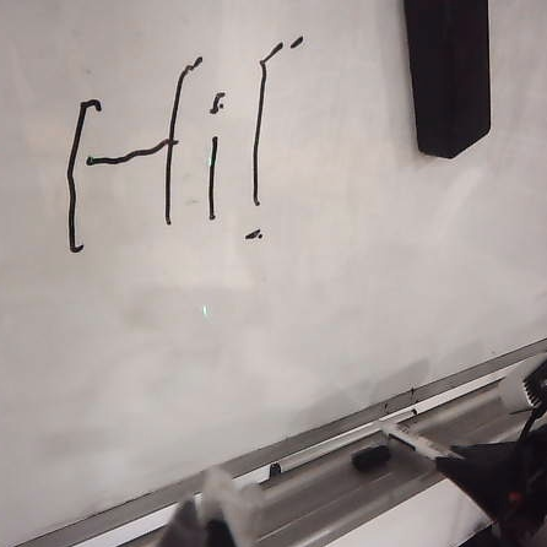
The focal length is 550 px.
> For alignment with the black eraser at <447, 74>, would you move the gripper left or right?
right
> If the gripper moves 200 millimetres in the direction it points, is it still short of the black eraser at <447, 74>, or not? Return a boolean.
true
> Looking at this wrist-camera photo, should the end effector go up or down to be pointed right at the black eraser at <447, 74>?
up
